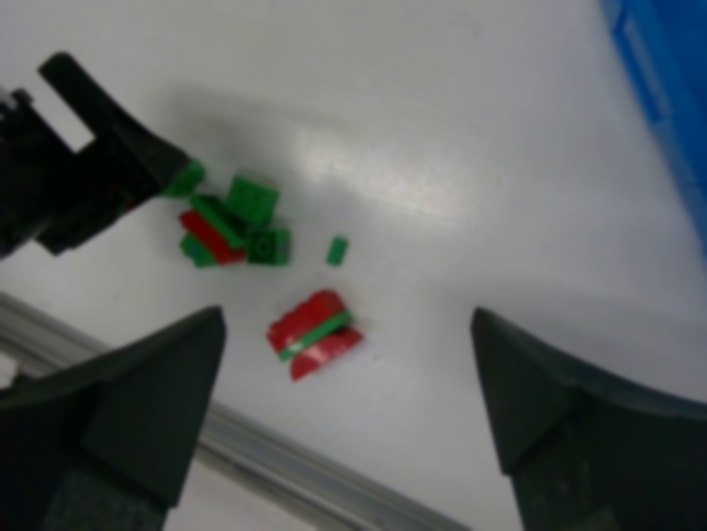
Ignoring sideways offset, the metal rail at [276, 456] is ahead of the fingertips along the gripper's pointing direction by 0.05 metres.
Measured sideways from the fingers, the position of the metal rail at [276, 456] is 0.08 metres left.
